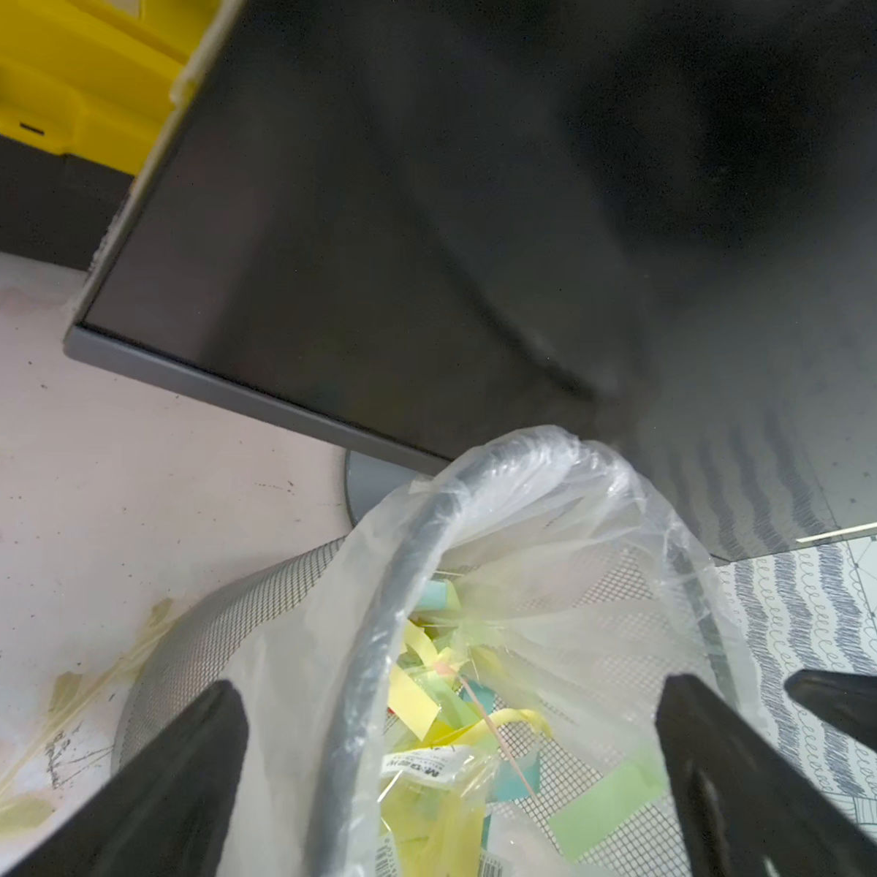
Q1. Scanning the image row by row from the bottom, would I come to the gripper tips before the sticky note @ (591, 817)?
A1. no

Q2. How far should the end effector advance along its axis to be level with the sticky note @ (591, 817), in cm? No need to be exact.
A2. around 8 centimetres

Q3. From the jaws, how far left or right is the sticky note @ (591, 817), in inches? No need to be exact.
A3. right 3 inches

